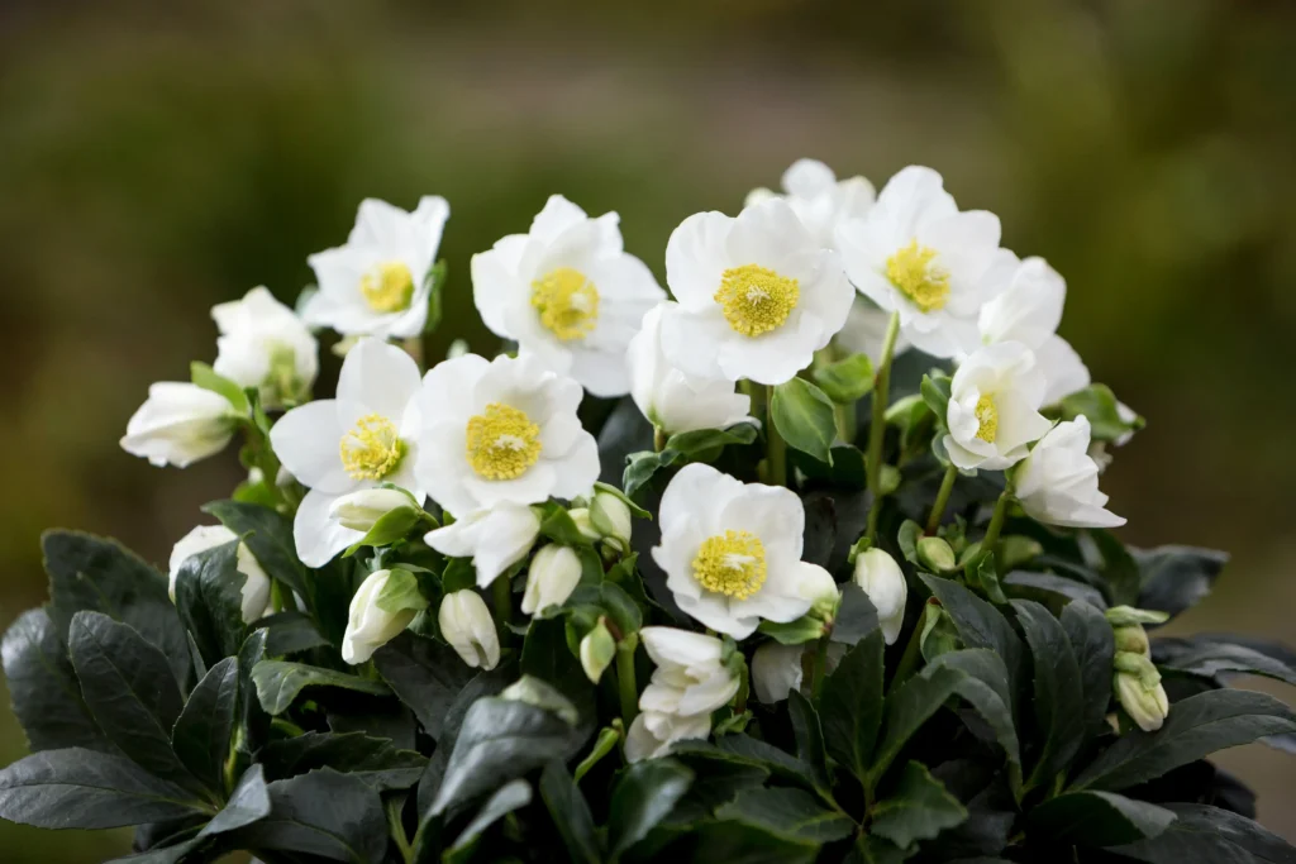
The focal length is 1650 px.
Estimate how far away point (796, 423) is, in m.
0.489
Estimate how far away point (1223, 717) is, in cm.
47.8
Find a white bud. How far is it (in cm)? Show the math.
Pixel: (243, 564)
Edge pixels: (182, 536), (268, 598)
Apparent size = √((268 - 182)² + (598 - 536)²) = 106 px
Actual size ≈ 3.3 cm
Depth = focal length · actual size / apparent size = 1650 · 3.3 / 106 = 51.4 cm
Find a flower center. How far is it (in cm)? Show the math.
Pixel: (756, 299)
Edge pixels: (715, 294), (796, 302)
Apparent size = √((796 - 715)² + (302 - 294)²) = 81 px
Actual size ≈ 2.4 cm
Depth = focal length · actual size / apparent size = 1650 · 2.4 / 81 = 48.9 cm
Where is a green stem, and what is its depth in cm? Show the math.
Pixel: (878, 424)
Edge pixels: (868, 538), (892, 313)
Apparent size = √((892 - 868)² + (538 - 313)²) = 226 px
Actual size ≈ 7.4 cm
Depth = focal length · actual size / apparent size = 1650 · 7.4 / 226 = 54.0 cm
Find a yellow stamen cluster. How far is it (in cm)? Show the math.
Pixel: (501, 442)
Edge pixels: (501, 402), (501, 480)
Apparent size = 480 - 402 = 78 px
Actual size ≈ 2.2 cm
Depth = focal length · actual size / apparent size = 1650 · 2.2 / 78 = 46.5 cm
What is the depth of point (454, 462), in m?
0.466
